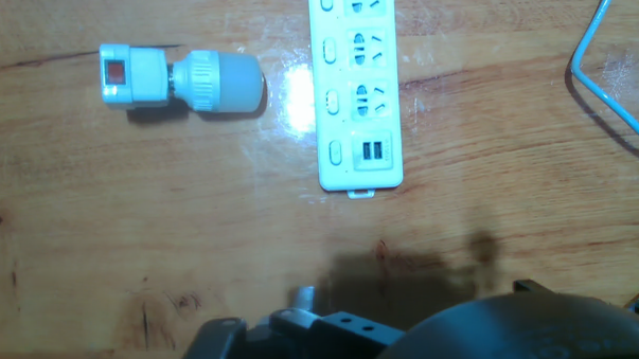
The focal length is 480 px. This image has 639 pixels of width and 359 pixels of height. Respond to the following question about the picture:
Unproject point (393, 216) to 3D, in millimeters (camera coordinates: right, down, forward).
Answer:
(67, 33, 429)

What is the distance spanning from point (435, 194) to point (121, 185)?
280mm

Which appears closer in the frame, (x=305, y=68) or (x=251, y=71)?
(x=251, y=71)

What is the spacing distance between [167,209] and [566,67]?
0.373m

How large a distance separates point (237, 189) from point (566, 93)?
30.2 centimetres

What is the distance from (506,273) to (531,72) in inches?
7.08

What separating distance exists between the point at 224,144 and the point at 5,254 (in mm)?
220

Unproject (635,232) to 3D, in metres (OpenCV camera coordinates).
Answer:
(0.283, 0.047, 0.426)

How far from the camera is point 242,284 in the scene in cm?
43.6

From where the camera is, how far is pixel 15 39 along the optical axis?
424mm

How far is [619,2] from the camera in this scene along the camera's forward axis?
0.412 m

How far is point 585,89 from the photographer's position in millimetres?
418

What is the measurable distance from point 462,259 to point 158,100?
0.956ft

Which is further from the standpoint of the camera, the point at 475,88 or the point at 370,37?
the point at 475,88

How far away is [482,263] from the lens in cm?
43.0

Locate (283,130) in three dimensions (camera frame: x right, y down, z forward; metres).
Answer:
(-0.032, -0.043, 0.426)

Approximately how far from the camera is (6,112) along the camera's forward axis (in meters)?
0.428

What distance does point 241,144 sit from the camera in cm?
42.7

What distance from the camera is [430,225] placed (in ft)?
1.406

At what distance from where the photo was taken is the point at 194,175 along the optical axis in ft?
1.410

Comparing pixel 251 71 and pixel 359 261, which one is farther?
pixel 359 261
